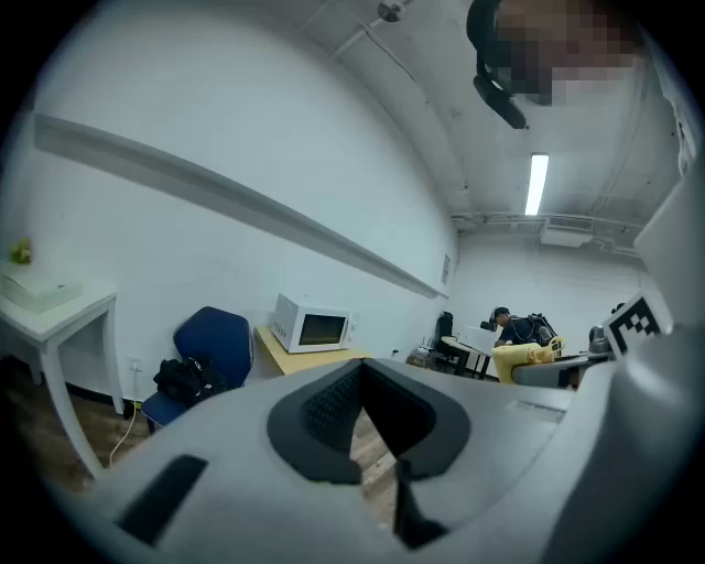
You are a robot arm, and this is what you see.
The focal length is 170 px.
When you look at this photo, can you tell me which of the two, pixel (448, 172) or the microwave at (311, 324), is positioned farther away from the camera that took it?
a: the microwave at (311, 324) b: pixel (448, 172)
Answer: b: pixel (448, 172)
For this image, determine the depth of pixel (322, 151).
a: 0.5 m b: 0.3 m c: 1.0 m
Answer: c: 1.0 m
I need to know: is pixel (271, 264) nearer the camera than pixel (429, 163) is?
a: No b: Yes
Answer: b: Yes
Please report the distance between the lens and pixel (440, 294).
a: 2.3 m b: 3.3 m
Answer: b: 3.3 m
